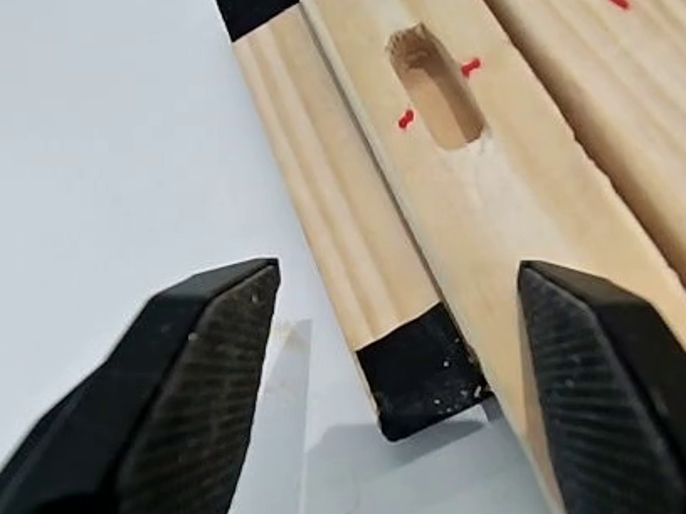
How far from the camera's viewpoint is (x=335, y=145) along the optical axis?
134 mm

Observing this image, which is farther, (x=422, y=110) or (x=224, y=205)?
(x=224, y=205)

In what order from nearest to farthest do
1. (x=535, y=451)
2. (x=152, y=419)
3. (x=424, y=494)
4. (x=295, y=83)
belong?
(x=152, y=419) → (x=535, y=451) → (x=424, y=494) → (x=295, y=83)

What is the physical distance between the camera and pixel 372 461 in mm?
111

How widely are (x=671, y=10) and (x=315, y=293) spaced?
0.10 meters

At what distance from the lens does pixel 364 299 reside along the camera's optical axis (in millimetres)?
118

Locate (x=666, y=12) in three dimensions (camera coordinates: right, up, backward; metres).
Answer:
(0.070, 0.053, -0.104)

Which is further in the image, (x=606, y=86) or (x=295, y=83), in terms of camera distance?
(x=295, y=83)

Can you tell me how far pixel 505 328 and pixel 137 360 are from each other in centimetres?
6.4

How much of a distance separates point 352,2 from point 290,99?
0.099ft

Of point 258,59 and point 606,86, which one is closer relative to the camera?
point 606,86

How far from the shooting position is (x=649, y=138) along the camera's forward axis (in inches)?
3.85

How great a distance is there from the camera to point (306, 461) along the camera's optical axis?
11.7cm

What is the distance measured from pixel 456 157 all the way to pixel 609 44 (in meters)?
0.04

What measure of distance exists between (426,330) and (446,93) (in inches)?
2.24

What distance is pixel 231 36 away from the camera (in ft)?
0.52

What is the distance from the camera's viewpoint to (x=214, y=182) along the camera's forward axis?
0.495 ft

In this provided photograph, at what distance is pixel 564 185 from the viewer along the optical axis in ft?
0.33

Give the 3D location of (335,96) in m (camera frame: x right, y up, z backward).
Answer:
(-0.002, 0.043, -0.139)

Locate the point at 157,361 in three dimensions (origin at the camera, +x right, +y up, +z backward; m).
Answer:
(-0.023, -0.013, -0.066)

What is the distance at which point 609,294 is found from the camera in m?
0.07

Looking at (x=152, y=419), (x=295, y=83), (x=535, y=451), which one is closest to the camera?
(x=152, y=419)
